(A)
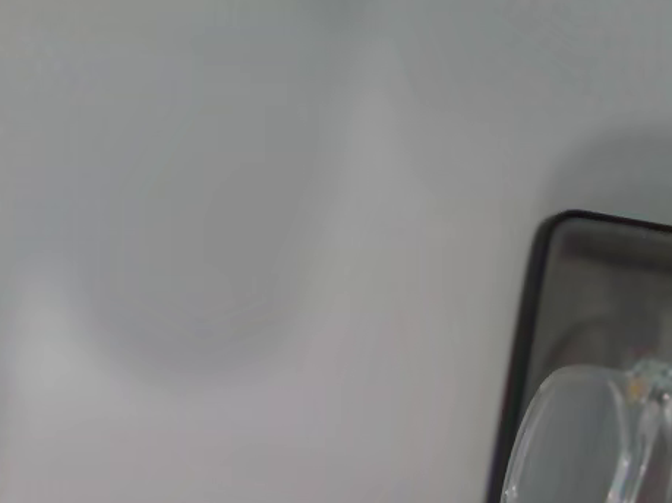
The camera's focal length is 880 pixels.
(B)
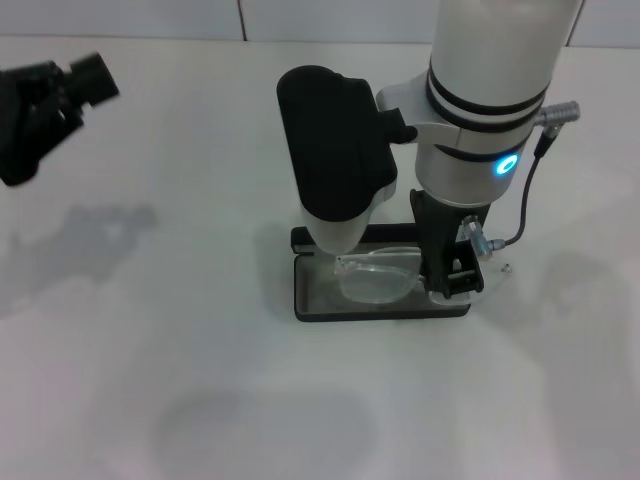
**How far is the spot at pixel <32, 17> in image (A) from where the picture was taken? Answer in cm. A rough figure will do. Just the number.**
27

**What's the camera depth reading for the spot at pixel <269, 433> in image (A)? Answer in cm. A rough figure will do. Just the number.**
27

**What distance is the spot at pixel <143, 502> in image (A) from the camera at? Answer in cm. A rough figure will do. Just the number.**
27

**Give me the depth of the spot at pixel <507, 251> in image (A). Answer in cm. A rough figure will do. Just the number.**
28

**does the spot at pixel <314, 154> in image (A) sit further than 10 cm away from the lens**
Yep

